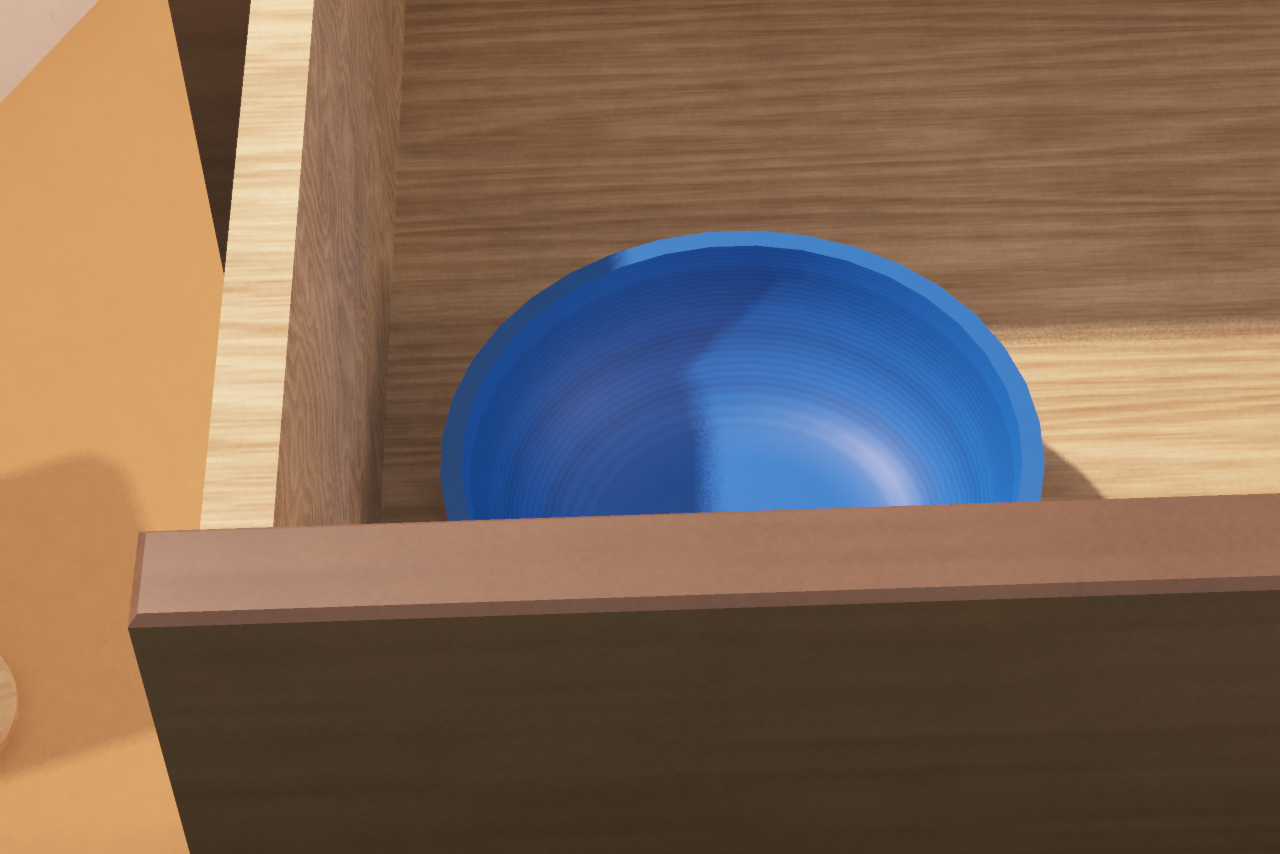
Input: At what distance from the camera does the spot at pixel (248,821) appear? Answer in m.
Output: approximately 0.327 meters
Input: please estimate depth for the spot at pixel (967,314)
Answer in m.
Output: approximately 0.437 meters
Input: Are the camera and the spot at pixel (758,221) separated by more than 0.2 meters?
Output: yes
Input: Give the depth of the spot at pixel (1056,374) relative to the camera. Answer in m.
Output: approximately 0.462 meters
Input: Along the viewing direction, how far away is the spot at pixel (3,749)? Answer in m.
Output: approximately 1.077 meters
Input: Find the depth of the spot at pixel (62,465). Answer in m.
Output: approximately 1.162 meters
Input: Does the spot at pixel (764,327) lie beyond 0.97 meters of the camera?
Output: no
